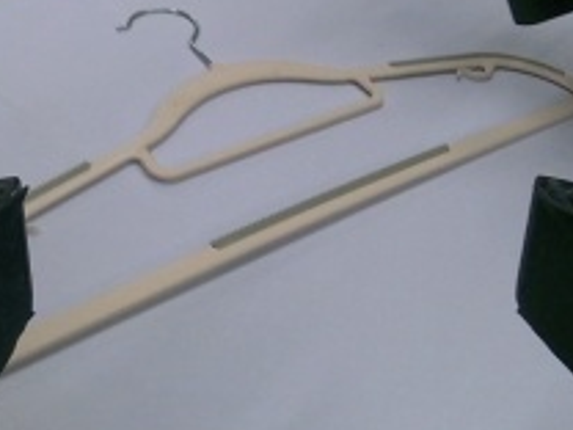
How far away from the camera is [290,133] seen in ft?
1.076

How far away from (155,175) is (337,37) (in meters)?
0.184

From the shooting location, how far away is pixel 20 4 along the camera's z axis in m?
0.378

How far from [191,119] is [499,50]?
0.229 meters

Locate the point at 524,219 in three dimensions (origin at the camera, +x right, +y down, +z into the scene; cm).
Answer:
(11.7, 0.1, 31.3)

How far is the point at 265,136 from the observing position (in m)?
0.322

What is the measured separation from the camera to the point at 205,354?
23.2 cm

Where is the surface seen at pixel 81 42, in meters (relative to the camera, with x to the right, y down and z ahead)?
(-0.129, -0.108, 0.357)

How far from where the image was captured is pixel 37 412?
0.205 metres

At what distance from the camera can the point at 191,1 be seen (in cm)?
41.1

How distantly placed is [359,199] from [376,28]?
17.3 centimetres

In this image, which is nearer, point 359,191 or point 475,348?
point 475,348

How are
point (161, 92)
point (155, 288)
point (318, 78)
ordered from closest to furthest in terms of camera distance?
1. point (155, 288)
2. point (161, 92)
3. point (318, 78)

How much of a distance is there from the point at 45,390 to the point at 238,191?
12.8 centimetres

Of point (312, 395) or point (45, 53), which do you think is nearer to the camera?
point (312, 395)

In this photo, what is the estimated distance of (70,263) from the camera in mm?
248

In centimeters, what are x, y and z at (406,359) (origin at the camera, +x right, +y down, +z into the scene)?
(4.6, 5.6, 24.6)

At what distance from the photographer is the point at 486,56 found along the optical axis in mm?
411

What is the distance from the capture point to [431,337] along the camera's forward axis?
0.255 meters

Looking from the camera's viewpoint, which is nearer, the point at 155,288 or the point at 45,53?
the point at 155,288

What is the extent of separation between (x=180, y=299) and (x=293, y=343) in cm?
4.9

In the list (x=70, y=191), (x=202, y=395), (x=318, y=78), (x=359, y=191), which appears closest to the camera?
(x=202, y=395)

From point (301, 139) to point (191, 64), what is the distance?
0.089m
